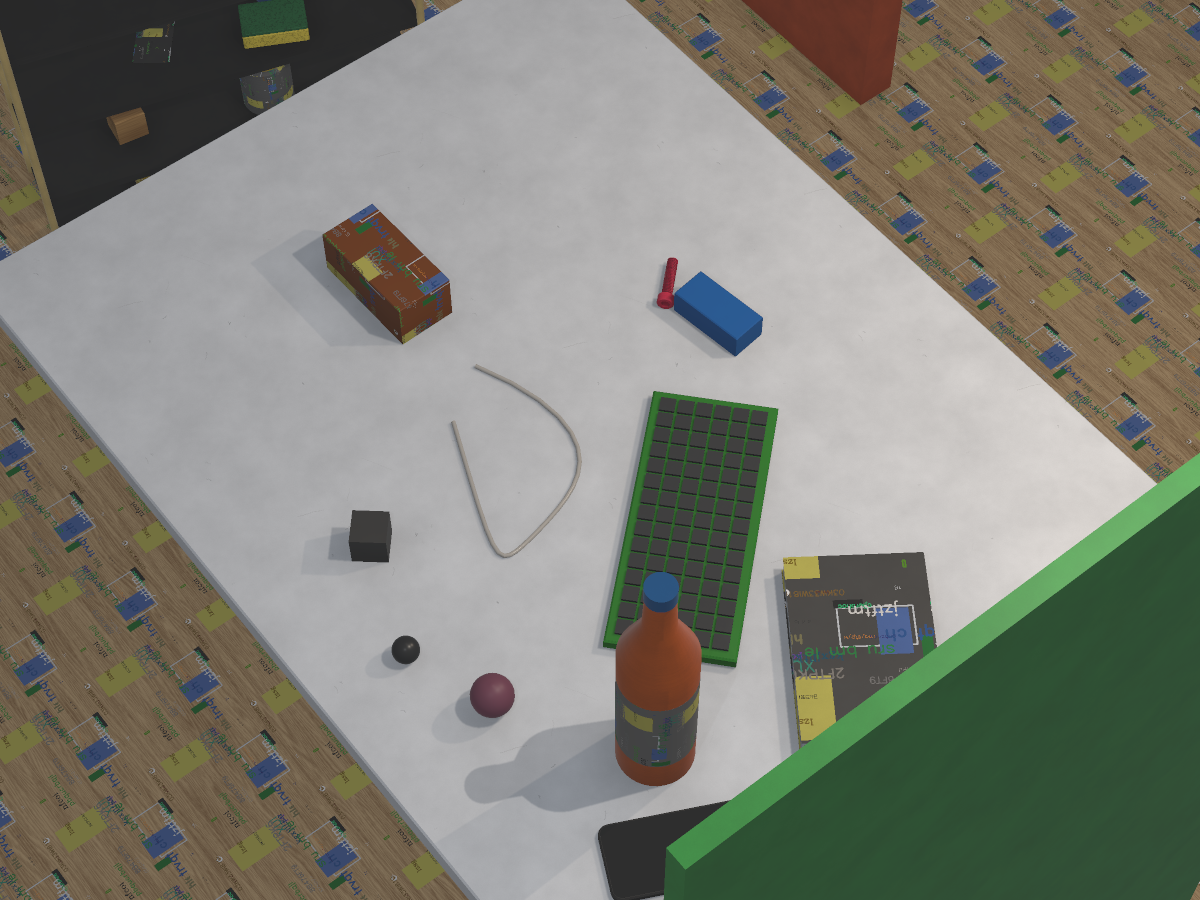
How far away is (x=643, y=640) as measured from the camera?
209.3cm

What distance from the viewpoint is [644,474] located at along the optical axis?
244.8 cm

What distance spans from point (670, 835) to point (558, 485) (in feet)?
1.324

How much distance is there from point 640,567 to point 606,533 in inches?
2.45

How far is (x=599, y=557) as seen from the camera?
7.906ft

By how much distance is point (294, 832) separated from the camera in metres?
3.185

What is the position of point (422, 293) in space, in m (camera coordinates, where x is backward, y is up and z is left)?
(-2.521, 0.162, 0.184)

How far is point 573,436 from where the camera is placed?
2.485m

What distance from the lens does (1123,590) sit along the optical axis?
182.2 cm

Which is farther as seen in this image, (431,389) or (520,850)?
(431,389)

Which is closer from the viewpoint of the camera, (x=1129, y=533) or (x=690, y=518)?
(x=1129, y=533)

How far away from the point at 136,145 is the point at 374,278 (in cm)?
122.5

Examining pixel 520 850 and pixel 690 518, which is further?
pixel 690 518

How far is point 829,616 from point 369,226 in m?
0.652

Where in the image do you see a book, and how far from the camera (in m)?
(852, 629), 2.336 m

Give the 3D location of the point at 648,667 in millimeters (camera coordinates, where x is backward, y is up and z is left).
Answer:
(-2103, -188, -42)

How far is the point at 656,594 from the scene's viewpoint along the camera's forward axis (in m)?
2.038

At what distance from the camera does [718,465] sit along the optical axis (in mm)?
2451
